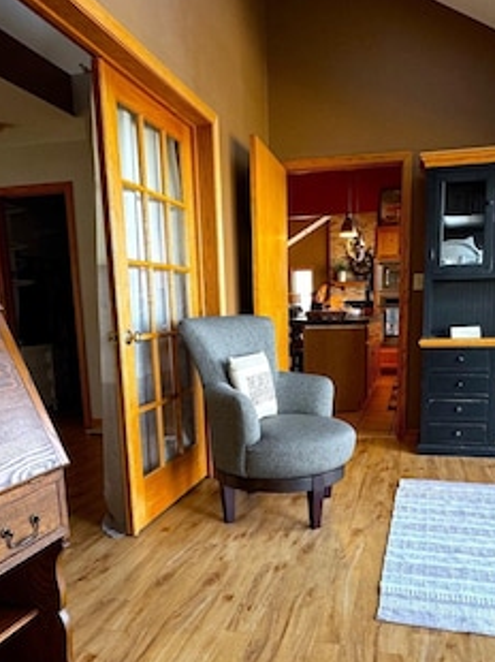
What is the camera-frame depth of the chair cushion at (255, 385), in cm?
276.0
